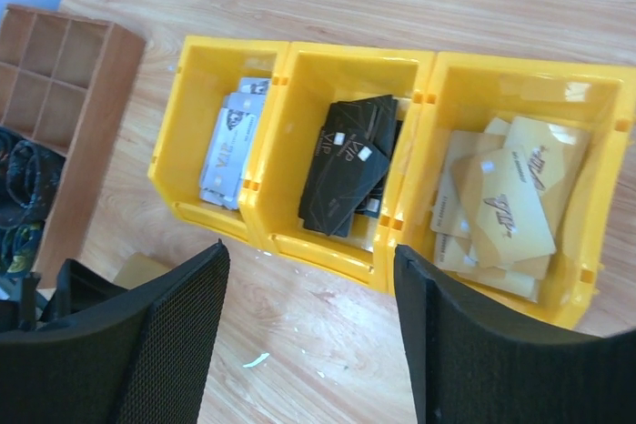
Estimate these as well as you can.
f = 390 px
find the forward offset of the yellow bins @ column 356, row 53 from the fingertips along the approach axis
In metres, please. Answer: 0.195 m.
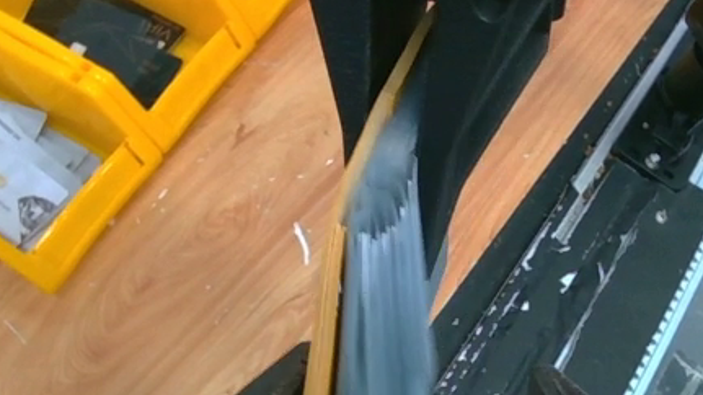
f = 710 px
find the forward offset of the yellow bins @ column 62, row 258 from the fingertips along the approach axis
In metres, please. Answer: 0.176 m.
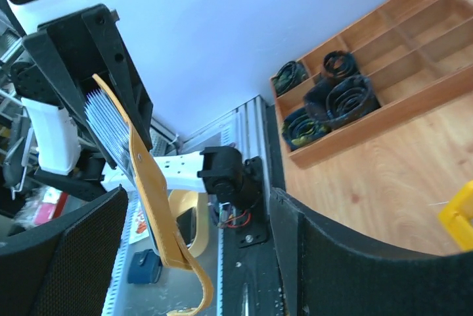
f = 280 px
find the forward offset of the holder @ column 142, row 168 from the fingertips along the approach axis
In metres, please. Answer: 0.035 m.
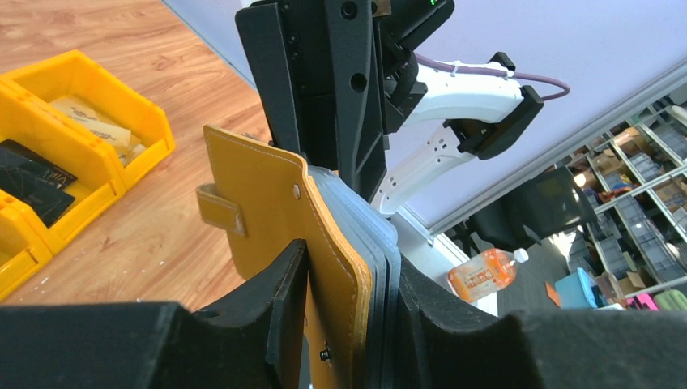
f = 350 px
find the forward offset of the yellow cover @ column 267, row 203 from the fingertips along the approach axis
In metres, please. Answer: 0.020 m.
